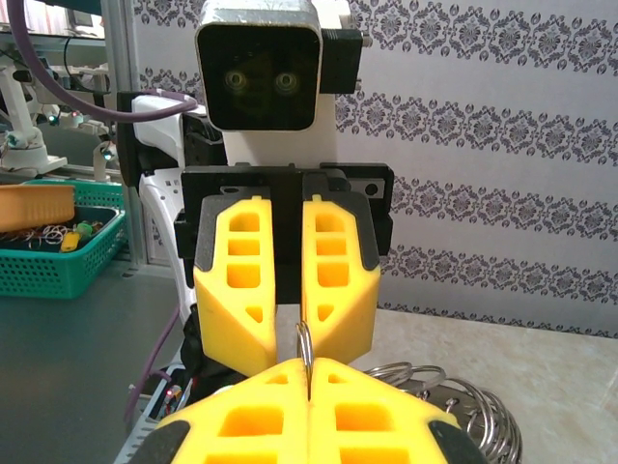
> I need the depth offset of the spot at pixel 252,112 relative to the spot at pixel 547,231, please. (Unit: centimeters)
about -55cm
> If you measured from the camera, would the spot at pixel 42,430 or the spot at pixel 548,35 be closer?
the spot at pixel 42,430
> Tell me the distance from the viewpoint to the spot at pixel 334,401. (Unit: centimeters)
about 7cm
